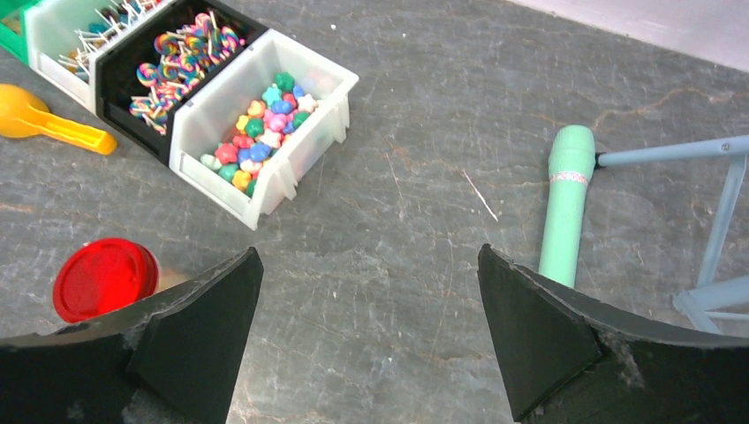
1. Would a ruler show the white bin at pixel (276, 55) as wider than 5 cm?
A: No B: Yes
B
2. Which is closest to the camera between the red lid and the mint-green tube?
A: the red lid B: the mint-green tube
A
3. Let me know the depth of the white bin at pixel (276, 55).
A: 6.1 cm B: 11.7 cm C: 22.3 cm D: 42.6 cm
D
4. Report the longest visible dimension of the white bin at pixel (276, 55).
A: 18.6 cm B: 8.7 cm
A
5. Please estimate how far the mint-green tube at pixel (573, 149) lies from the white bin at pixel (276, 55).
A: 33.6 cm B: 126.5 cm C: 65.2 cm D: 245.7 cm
A
